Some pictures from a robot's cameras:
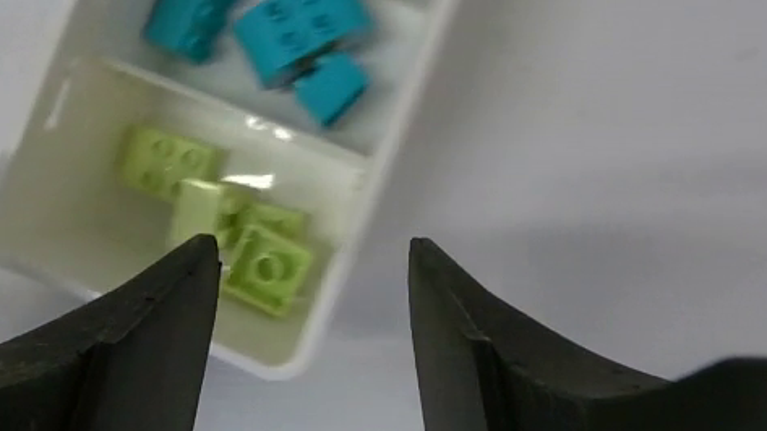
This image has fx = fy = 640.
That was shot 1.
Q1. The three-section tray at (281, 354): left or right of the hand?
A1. Left.

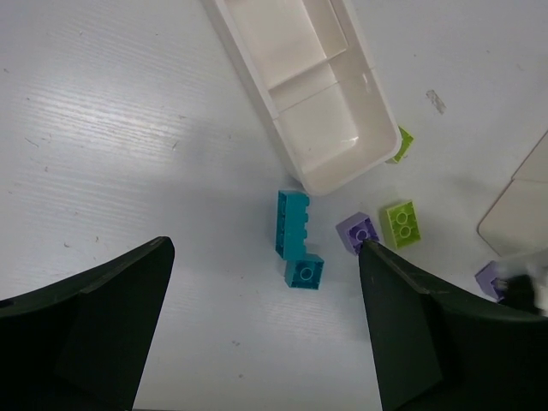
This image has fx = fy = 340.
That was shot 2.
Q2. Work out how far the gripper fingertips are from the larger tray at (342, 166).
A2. 0.211 m.

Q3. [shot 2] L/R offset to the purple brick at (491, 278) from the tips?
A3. 0.265 m to the right.

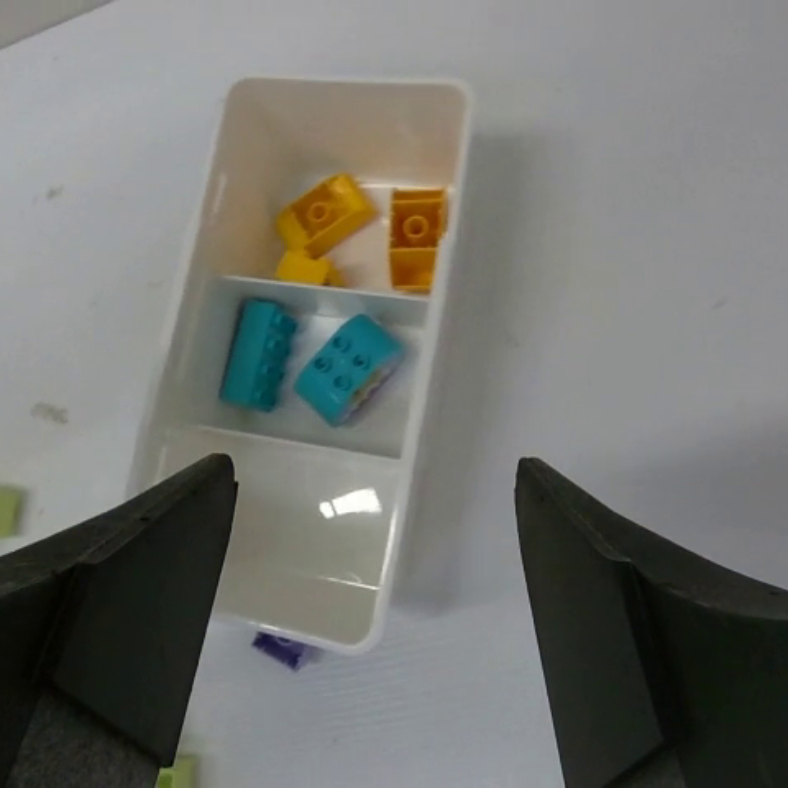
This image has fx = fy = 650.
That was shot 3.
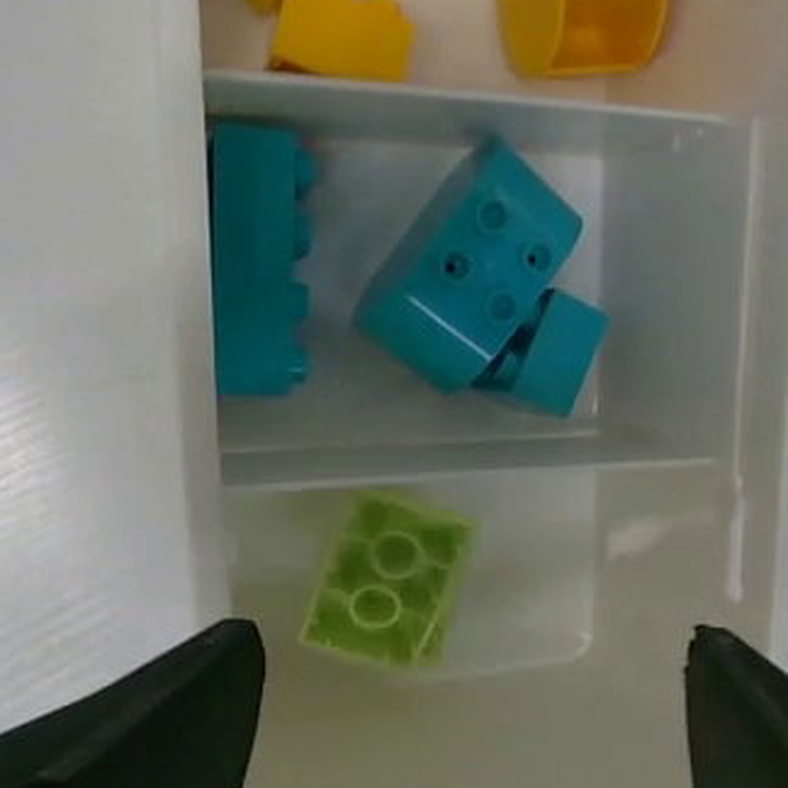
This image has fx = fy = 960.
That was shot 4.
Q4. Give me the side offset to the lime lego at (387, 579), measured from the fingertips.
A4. 0.026 m to the left.

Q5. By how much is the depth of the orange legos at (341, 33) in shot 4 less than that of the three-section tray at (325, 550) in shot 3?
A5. 0.163 m.

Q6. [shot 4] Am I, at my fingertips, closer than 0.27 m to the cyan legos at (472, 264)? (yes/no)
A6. Yes.

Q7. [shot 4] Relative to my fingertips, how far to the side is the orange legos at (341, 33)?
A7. 0.032 m to the left.

